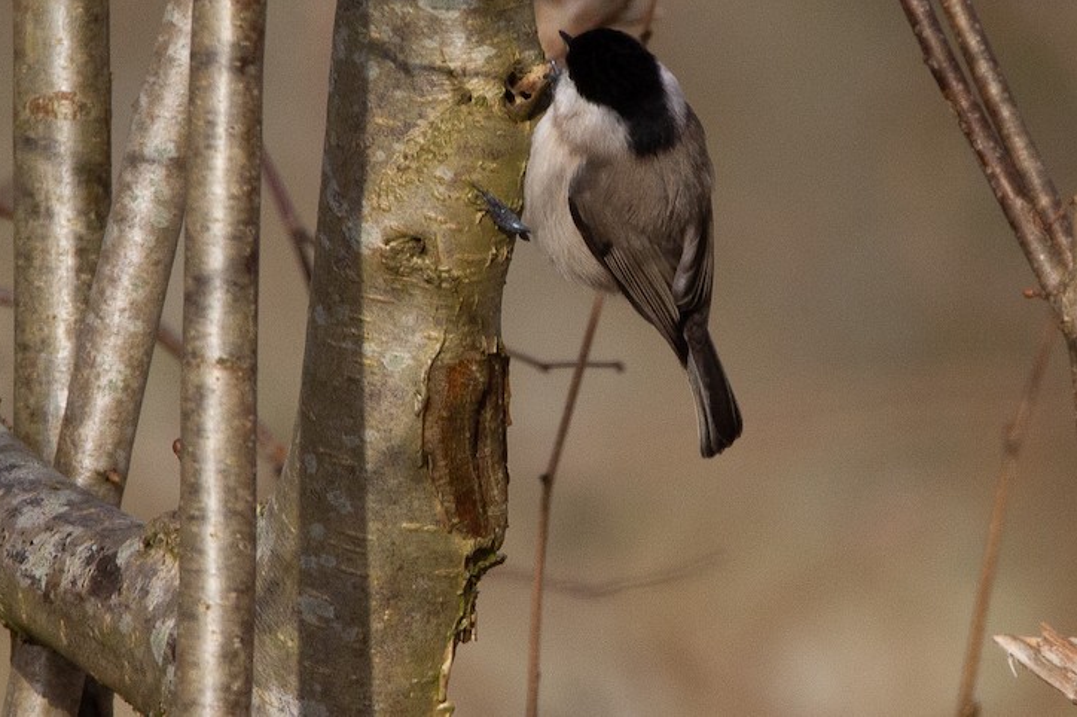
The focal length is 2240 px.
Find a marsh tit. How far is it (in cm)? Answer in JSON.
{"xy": [629, 203], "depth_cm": 57.2}
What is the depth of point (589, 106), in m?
0.568
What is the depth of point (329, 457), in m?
0.364
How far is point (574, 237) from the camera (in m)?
0.589
